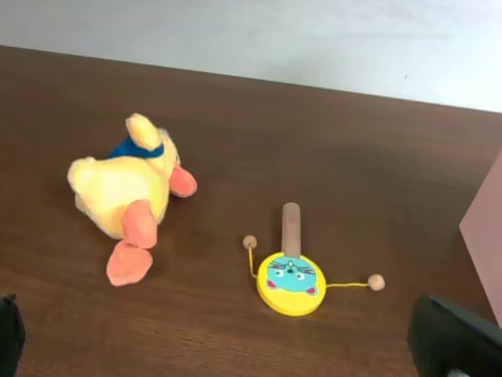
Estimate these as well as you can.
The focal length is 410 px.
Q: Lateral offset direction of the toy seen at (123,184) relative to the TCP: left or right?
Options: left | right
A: left
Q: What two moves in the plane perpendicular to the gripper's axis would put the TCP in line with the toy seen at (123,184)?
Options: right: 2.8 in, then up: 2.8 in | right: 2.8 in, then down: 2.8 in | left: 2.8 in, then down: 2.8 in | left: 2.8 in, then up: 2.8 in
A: left: 2.8 in, then down: 2.8 in
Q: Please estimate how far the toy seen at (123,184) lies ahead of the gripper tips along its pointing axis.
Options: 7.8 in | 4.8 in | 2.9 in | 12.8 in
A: 7.8 in
